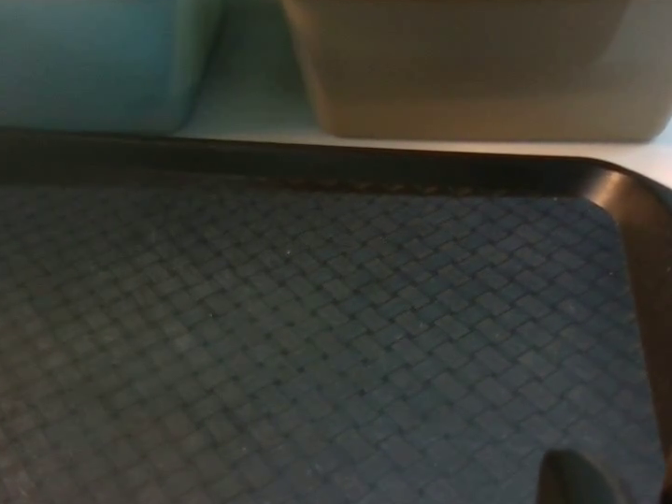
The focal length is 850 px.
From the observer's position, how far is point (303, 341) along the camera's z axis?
32.0 centimetres

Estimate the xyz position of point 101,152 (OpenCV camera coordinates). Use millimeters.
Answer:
(-115, -48, 416)

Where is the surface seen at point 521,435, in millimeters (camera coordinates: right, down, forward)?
(62, 62, 283)

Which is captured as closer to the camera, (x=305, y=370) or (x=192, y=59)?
(x=305, y=370)

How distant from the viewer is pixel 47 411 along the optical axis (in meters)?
0.30

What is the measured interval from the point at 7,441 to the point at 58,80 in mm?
183

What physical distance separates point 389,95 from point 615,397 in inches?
6.70

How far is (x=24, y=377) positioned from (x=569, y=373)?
19.8 centimetres

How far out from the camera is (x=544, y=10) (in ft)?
1.14

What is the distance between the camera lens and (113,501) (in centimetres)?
26.6

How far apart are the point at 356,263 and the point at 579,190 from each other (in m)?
0.11

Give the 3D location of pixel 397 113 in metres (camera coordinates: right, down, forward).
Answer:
(0.029, -0.064, 0.399)

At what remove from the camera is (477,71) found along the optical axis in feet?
1.22

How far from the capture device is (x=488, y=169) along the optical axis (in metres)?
0.39

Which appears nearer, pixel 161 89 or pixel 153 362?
pixel 153 362

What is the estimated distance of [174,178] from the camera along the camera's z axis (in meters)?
0.41

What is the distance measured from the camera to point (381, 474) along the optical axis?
0.27 metres

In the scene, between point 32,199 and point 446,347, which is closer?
point 446,347

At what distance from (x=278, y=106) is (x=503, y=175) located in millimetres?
132

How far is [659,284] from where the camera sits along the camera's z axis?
1.075 ft
